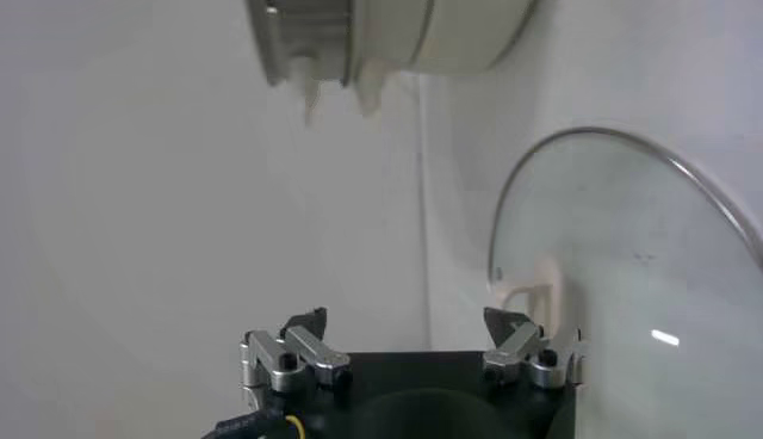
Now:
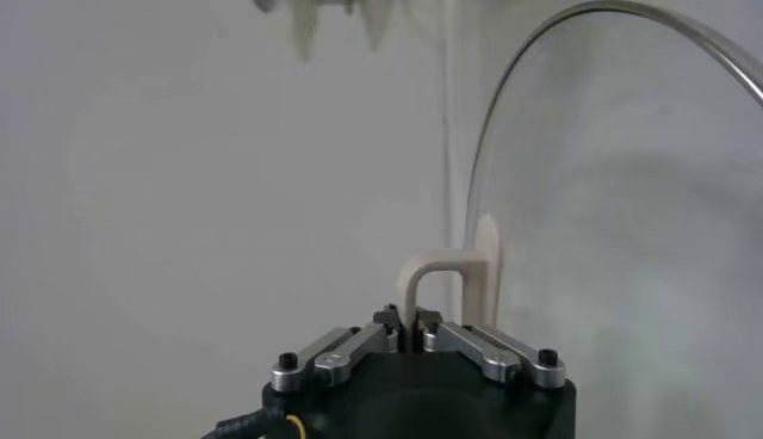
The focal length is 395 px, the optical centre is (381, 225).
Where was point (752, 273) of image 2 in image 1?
[638, 304]
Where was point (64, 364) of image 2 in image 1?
[60, 394]
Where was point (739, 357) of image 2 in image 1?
[633, 361]
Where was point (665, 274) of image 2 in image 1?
[589, 303]
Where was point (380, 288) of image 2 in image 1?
[363, 308]
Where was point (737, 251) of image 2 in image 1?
[629, 289]
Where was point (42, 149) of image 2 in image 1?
[41, 189]
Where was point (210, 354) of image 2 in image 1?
[204, 377]
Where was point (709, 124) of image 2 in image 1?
[610, 200]
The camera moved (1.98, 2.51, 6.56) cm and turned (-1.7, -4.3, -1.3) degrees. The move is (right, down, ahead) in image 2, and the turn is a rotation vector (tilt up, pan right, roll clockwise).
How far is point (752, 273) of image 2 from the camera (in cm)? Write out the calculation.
Match in image 1: (638, 304)
Lens distortion: small
Without the rotation = (638, 304) rotated by (1.7, 4.3, 1.3) degrees = (679, 302)
Shift in x = 679 − 752 = -73 px
Pixels from centre = 679 − 381 = 298 px
Depth = (focal length × move right − pixels from centre × move ahead) ÷ shift = (395 × 1.98 − 298 × 6.56) ÷ (-73) = (782.1 − 1954.88) ÷ (-73) = -1172.78 ÷ (-73) = 16.1 cm
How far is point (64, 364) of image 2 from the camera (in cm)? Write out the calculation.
Match in image 1: (60, 394)
Lens distortion: small
Without the rotation = (60, 394) rotated by (1.7, 4.3, 1.3) degrees = (106, 365)
Shift in x = 106 − 64 = 42 px
Pixels from centre = 106 − 381 = -275 px
Depth = (focal length × move right − pixels from centre × move ahead) ÷ shift = (395 × 1.98 − (-275) × 6.56) ÷ 42 = (782.1 − (-1804)) ÷ 42 = 2586.1 ÷ 42 = 61.6 cm
